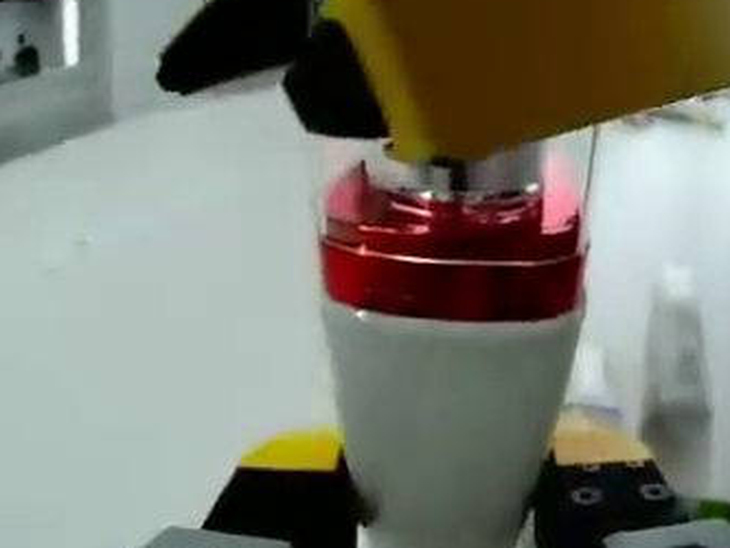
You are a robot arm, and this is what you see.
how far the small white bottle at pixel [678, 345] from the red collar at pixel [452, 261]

167 mm

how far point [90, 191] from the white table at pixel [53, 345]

305 mm

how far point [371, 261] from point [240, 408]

159 mm

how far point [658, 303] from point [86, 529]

278 mm

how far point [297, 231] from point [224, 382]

167 mm

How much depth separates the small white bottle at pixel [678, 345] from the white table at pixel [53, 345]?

66 mm

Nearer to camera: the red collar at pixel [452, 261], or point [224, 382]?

The red collar at pixel [452, 261]

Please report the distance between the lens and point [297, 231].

356 mm

